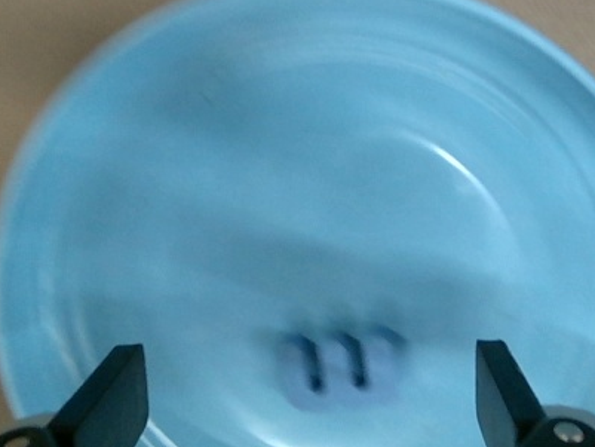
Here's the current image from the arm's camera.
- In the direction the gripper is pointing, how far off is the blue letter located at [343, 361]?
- That'd be 1.6 cm.
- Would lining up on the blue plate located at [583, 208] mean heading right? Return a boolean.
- True
